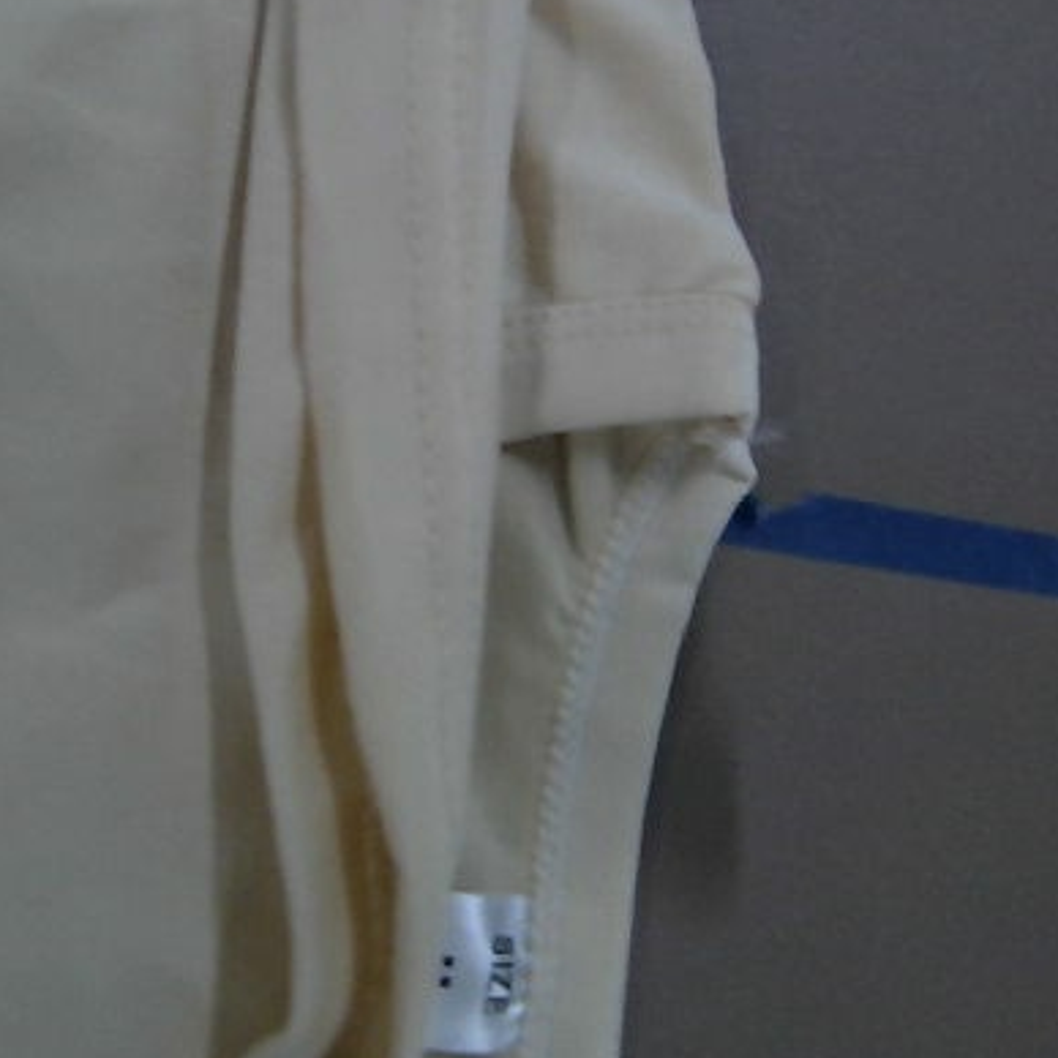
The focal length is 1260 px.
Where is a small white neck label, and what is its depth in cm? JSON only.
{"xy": [484, 961], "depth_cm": 16.2}
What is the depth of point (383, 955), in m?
0.157
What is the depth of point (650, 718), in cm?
17.4
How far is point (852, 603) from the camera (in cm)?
19.2
